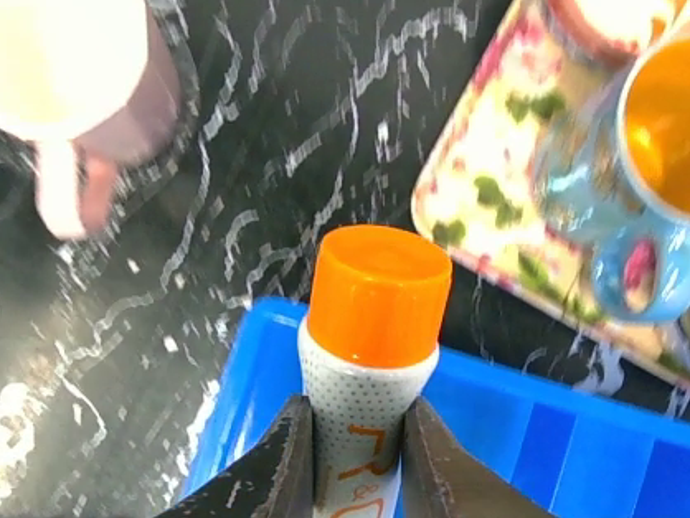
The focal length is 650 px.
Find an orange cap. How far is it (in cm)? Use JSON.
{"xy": [383, 281], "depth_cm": 11.6}
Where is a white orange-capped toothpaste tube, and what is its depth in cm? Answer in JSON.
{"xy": [368, 332], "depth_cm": 12.0}
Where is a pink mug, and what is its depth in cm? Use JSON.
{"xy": [42, 35], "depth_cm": 24.7}
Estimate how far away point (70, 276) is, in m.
0.36
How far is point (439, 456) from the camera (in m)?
0.10
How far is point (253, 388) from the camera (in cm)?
29.2
